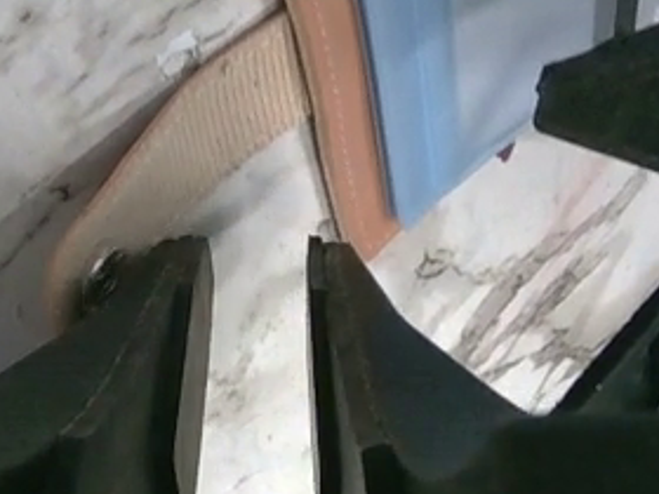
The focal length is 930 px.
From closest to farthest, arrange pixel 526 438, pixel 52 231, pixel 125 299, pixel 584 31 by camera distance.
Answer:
pixel 526 438
pixel 125 299
pixel 52 231
pixel 584 31

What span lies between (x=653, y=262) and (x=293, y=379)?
0.186 metres

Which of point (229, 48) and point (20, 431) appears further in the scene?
point (229, 48)

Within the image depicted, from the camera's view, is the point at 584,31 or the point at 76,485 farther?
the point at 584,31

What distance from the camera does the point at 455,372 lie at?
0.305ft

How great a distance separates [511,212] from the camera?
0.236m

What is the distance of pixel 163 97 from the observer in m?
0.134

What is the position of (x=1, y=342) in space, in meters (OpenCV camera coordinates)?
(-0.048, 0.014, 0.135)

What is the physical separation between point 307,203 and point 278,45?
3.6 centimetres

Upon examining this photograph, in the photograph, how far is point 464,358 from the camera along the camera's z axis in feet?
0.842

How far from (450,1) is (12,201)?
80 mm

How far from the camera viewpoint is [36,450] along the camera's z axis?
68mm

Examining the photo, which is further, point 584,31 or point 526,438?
point 584,31

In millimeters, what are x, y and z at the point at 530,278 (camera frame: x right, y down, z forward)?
(56, 8, 264)

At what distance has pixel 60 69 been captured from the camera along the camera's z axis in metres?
0.119

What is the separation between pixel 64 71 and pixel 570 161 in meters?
0.161

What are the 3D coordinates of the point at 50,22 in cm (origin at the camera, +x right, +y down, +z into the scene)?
(-3.6, -2.9, 11.5)

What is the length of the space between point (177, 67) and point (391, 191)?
0.056m

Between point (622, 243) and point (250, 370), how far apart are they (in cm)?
16.5

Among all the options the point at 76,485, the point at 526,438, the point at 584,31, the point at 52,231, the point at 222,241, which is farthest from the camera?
the point at 584,31

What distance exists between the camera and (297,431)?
0.209 meters

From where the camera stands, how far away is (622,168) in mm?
276

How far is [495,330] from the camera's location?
0.263m
